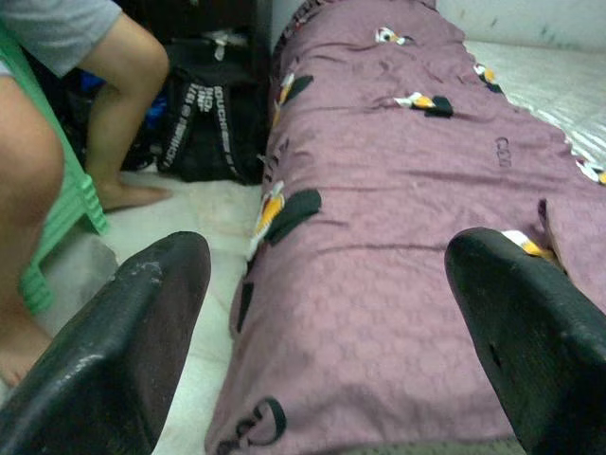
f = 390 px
Tell me the distance between the camera and the spot at pixel (272,110). In inches, please. Roughly is fine. Tell me briefly. It's 45 inches away.
Of the two, the spot at pixel (369,117) and the spot at pixel (342,221), which is closest to the camera? Tell me briefly. Going with the spot at pixel (342,221).
Looking at this photo, what's the depth of the spot at pixel (465,309) in inches? Roughly is fine. Tell me briefly. Around 4 inches.
